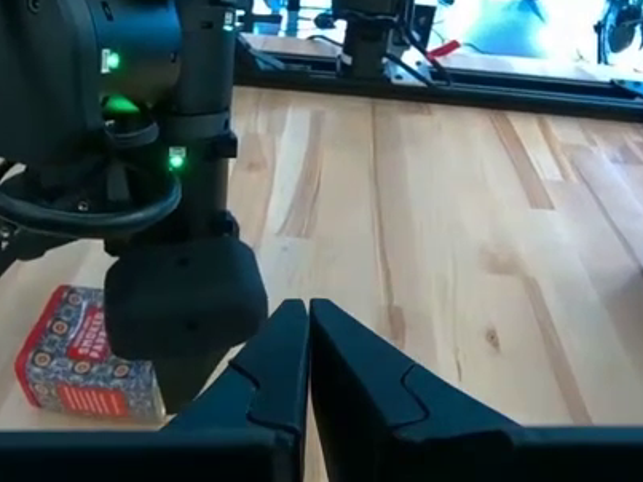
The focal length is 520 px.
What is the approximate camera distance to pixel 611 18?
2.875 m

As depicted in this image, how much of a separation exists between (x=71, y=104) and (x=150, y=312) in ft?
0.257

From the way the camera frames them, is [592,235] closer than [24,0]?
No

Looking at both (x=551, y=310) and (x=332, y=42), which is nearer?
(x=551, y=310)

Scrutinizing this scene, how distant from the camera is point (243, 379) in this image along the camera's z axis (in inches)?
2.76

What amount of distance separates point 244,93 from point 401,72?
198 mm

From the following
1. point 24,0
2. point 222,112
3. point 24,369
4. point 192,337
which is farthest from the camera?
point 24,369

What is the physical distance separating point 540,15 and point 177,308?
4071mm

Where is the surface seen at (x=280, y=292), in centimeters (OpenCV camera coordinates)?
(-3.2, 3.8, 38.5)

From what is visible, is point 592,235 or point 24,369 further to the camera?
point 592,235

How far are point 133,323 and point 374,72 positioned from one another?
1.752 ft

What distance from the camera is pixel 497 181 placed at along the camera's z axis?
20.97 inches

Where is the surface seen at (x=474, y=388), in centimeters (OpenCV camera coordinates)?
(9.6, 9.4, 34.2)

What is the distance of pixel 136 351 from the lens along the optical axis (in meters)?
0.191

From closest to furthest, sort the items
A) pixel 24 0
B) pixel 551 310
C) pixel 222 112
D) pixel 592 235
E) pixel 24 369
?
pixel 24 0
pixel 222 112
pixel 24 369
pixel 551 310
pixel 592 235

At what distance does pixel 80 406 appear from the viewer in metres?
0.283

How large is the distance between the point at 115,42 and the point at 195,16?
63 mm

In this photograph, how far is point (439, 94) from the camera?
0.651 meters

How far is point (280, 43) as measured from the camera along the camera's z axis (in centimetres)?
72.5

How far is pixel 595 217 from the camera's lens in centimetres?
50.1

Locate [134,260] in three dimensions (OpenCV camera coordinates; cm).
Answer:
(-7.6, 0.8, 20.4)

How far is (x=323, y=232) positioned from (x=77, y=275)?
20.0cm

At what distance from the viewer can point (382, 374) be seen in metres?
0.073
